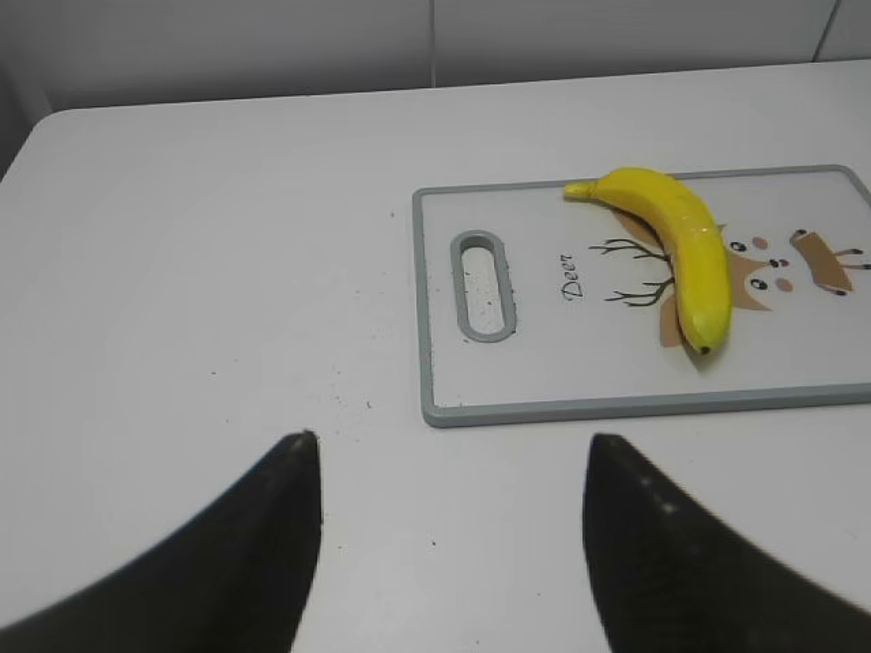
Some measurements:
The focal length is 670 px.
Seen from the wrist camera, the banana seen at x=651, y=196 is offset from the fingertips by 15.5 centimetres to the right.
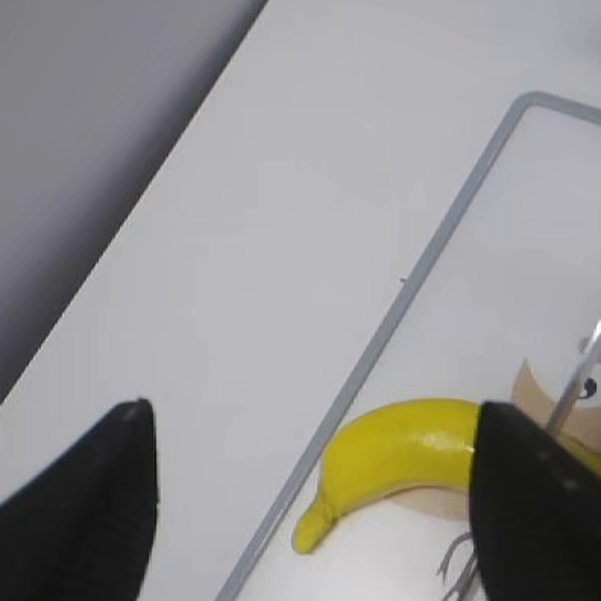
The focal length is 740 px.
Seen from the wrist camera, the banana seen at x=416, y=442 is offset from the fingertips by 4.4 centimetres to the right.
